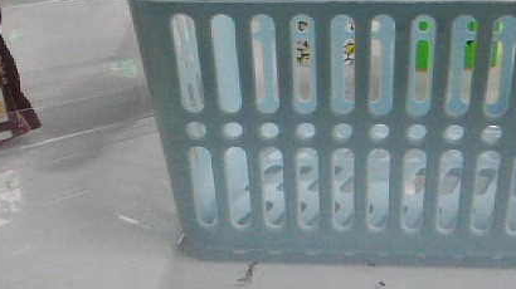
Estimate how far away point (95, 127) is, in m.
0.523
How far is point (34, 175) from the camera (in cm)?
45.5
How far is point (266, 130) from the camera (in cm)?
32.1
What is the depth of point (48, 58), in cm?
68.0
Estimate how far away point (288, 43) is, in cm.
29.7
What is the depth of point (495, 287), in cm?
34.4
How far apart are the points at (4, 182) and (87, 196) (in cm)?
6.7
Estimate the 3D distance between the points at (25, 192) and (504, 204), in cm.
32.5
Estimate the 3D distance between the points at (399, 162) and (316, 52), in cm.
7.5
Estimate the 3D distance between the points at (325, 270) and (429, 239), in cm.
6.3
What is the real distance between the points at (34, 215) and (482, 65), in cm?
30.6
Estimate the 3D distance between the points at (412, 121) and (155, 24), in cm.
13.5
